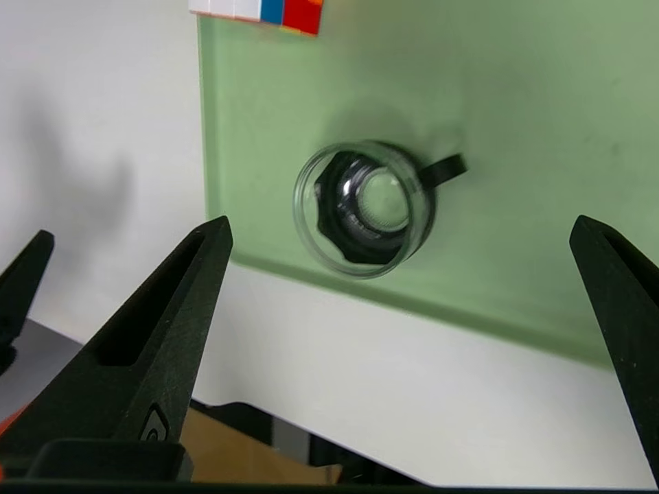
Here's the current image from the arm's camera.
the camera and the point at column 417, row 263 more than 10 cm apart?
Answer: yes
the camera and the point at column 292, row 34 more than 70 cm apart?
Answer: no
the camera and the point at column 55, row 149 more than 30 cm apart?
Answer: yes
